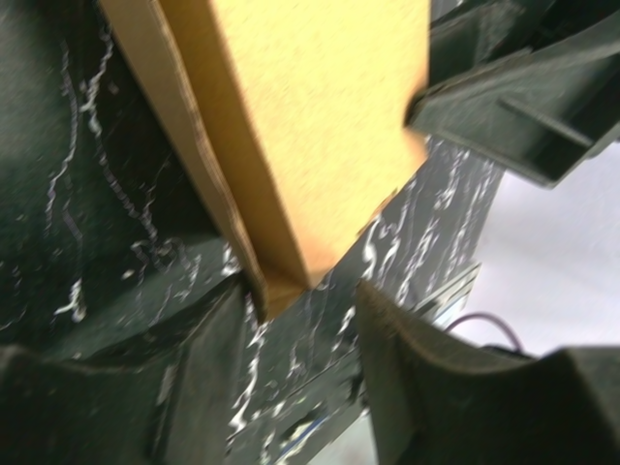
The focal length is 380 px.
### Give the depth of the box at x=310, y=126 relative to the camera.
106 mm

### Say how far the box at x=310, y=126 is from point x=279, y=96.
16 mm

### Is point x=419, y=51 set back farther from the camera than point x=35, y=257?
Yes

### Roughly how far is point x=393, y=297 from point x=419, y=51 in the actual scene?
285 mm

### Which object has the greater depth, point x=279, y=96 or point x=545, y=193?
Point x=545, y=193

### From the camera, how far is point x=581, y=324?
595 mm

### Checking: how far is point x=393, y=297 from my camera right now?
388 mm

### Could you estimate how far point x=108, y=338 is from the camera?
145 mm

